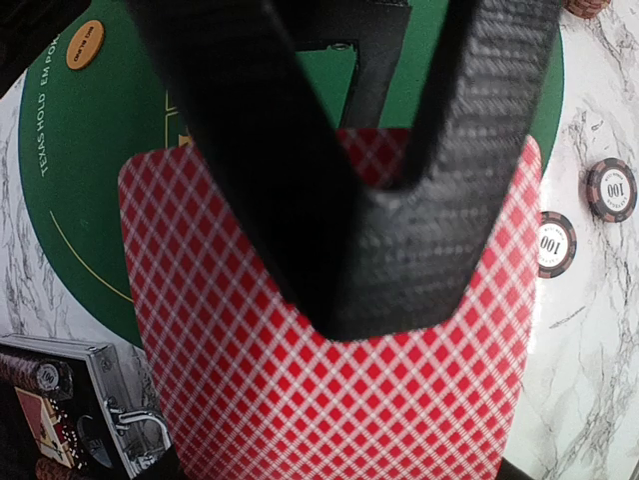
<question>How far off is pixel (71, 32) from whoever took this picture? Roughly is fine.</question>
<answer>216 millimetres</answer>
<question>Q: distance between pixel (71, 32) and pixel (491, 464)? Roughly is fine.</question>
<answer>408 millimetres</answer>
<question>I'm trying to figure out if pixel (491, 464) or pixel (49, 132) is closer to the camera. Which?</question>
<answer>pixel (491, 464)</answer>
<question>Along the viewing direction, how far away is pixel (545, 425)? Roughly is fine.</question>
<answer>179 millimetres</answer>
<question>Check whether the distance from the camera to pixel (569, 332) exceeds 100 millimetres.</question>
<answer>yes</answer>
<question>Depth to pixel (354, 91), please. Roughly is fine.</question>
<answer>92 millimetres</answer>
<question>Find the depth of pixel (64, 160). Roughly is fine.</question>
<answer>224 millimetres</answer>
<question>need distance pixel (49, 132) to pixel (569, 332)
Roughly is fine.</question>
<answer>444 millimetres</answer>
